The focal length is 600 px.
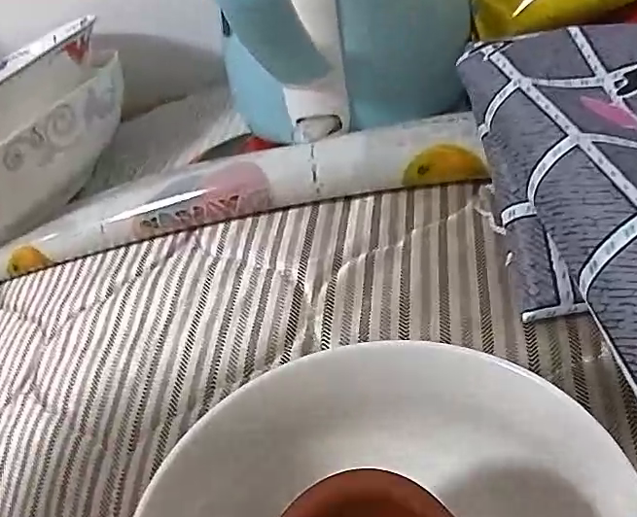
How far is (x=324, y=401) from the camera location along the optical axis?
0.149m

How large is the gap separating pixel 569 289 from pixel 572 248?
33 millimetres

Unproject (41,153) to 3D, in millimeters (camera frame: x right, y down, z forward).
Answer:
(-169, -71, 332)

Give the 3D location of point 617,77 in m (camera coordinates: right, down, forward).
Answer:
(0.114, -0.081, 0.218)

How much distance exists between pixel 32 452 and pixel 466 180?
0.239 m

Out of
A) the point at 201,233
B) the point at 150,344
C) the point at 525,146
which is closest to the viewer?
the point at 525,146

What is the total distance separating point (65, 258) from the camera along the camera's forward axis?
0.335 meters

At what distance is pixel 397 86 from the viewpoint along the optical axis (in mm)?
304

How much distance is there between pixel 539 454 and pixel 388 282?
13.0 cm

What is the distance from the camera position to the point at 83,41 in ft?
1.186

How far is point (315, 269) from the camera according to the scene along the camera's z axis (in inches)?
10.53

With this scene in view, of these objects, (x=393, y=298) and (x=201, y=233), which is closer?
(x=393, y=298)

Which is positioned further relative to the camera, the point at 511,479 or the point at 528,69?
the point at 528,69

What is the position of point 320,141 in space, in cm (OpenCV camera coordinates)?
(-0.1, -5.7, 29.2)

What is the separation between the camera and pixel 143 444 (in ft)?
0.741

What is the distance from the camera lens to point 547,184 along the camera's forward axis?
188mm

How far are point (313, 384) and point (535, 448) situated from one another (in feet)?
0.186

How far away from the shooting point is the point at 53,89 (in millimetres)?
350

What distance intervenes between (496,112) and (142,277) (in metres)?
0.188

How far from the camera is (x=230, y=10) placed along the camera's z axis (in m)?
0.235

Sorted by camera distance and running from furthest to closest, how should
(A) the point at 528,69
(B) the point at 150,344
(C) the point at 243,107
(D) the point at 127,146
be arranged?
(D) the point at 127,146 → (C) the point at 243,107 → (B) the point at 150,344 → (A) the point at 528,69

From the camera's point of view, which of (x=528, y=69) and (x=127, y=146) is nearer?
(x=528, y=69)

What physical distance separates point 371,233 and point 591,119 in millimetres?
112
